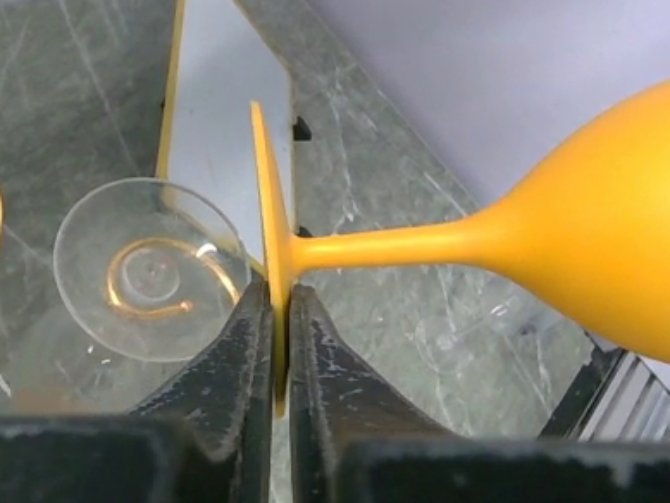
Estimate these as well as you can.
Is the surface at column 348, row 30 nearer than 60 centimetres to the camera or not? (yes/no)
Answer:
no
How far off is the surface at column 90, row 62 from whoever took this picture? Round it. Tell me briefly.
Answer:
Approximately 68 centimetres.
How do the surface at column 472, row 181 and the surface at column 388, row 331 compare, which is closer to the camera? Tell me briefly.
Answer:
Going with the surface at column 388, row 331.
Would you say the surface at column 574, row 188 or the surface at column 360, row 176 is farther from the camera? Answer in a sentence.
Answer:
I'd go with the surface at column 360, row 176.
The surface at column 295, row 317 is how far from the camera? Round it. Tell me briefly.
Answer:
Somewhere near 12 centimetres.
